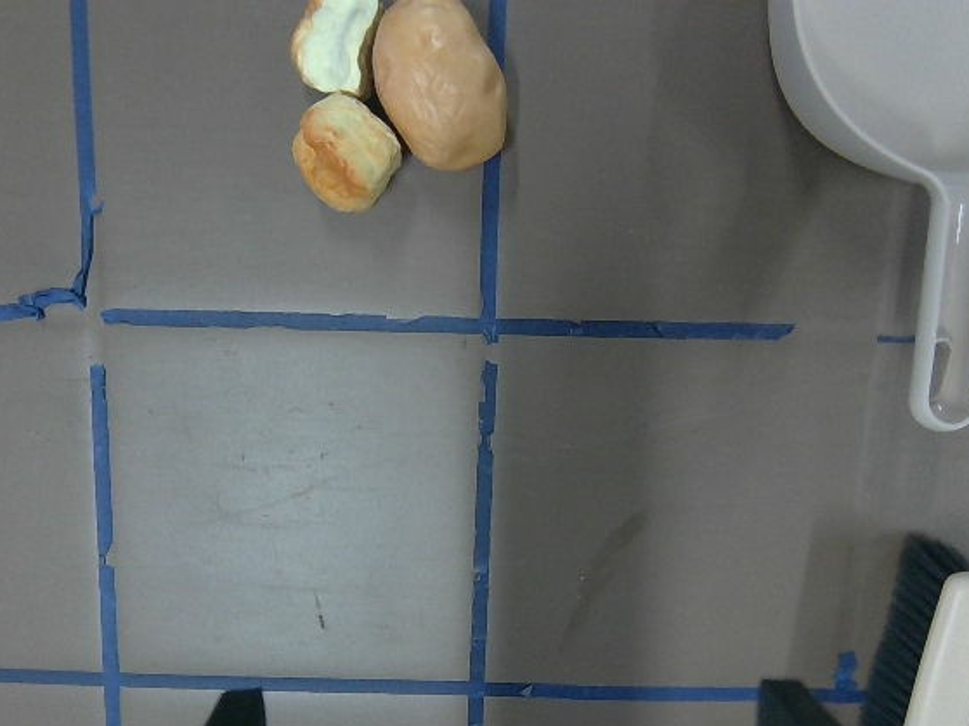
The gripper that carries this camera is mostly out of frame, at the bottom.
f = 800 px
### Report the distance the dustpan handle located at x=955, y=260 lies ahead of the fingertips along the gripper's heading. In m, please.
Approximately 0.272 m

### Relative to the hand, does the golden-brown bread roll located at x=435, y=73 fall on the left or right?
Left

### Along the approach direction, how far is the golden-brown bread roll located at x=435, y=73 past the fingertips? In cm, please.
Approximately 27.1 cm

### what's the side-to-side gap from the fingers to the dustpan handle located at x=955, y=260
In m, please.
0.252 m right

